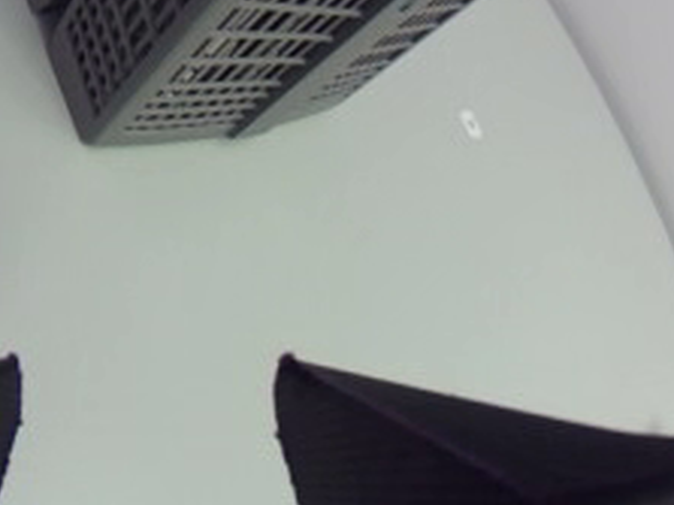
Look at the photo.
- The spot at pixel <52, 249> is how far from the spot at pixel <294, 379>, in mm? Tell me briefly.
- Just about 139 mm.
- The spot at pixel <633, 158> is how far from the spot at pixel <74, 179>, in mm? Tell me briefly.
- Just about 537 mm.
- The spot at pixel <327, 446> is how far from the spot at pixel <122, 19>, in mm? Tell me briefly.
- Just about 164 mm.
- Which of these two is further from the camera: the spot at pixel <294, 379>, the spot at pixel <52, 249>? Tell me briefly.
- Looks like the spot at pixel <52, 249>.
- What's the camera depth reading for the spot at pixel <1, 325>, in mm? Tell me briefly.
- Depth: 197 mm.
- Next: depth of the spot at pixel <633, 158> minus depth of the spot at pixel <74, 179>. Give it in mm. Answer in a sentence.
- Depth difference is 376 mm.
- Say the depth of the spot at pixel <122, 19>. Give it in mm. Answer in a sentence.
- It's about 205 mm away.
